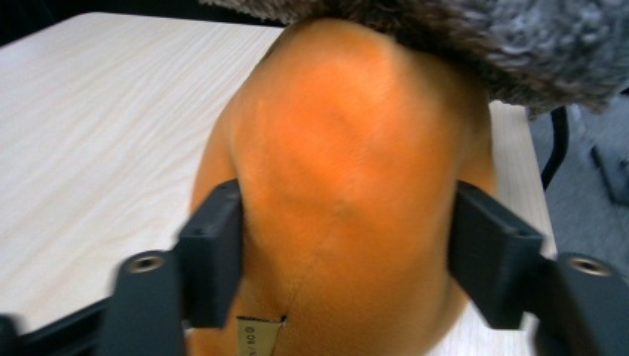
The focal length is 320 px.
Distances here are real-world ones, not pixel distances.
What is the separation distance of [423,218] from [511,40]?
55 millimetres

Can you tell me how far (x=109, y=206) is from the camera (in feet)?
0.699

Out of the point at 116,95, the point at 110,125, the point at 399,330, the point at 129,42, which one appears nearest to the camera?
the point at 399,330

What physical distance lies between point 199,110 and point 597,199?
51.08 inches

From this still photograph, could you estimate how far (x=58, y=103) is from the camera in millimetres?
308

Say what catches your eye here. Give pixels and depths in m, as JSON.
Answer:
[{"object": "small tan tag", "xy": [260, 335], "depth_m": 0.084}]

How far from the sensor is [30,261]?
0.609 feet

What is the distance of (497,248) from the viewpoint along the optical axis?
7.1cm

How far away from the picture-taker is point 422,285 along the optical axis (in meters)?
0.081

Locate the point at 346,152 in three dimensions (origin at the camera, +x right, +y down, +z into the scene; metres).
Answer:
(0.007, -0.006, 0.073)

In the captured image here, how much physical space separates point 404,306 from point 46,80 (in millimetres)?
427

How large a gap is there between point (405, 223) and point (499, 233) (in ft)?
0.066

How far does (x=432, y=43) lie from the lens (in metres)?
0.082

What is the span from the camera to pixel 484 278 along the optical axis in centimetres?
7.6

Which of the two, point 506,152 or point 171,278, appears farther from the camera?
point 506,152

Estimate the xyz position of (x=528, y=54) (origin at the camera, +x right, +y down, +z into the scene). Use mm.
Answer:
(59, -34, 87)

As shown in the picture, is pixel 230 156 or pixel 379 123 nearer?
pixel 379 123

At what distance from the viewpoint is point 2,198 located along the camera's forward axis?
222 millimetres
